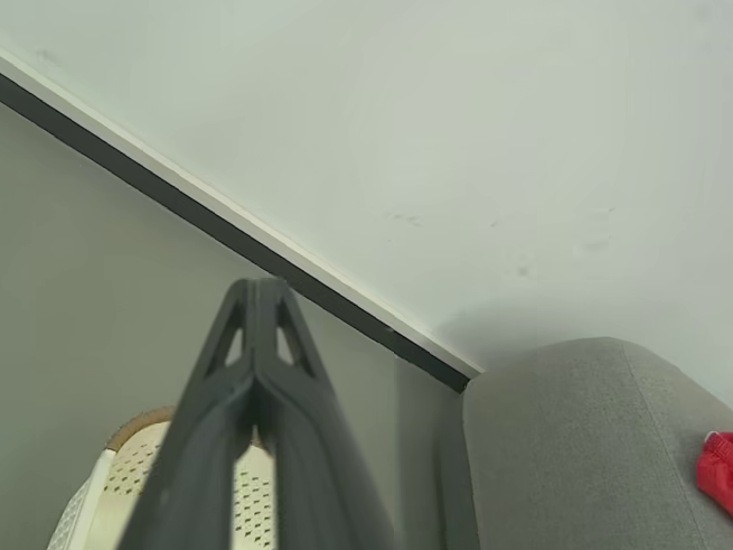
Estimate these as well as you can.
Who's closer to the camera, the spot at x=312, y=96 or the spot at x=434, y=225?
spot at x=312, y=96

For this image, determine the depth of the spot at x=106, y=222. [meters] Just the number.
0.647

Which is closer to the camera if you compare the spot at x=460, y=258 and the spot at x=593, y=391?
spot at x=593, y=391

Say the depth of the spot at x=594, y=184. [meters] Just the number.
0.727

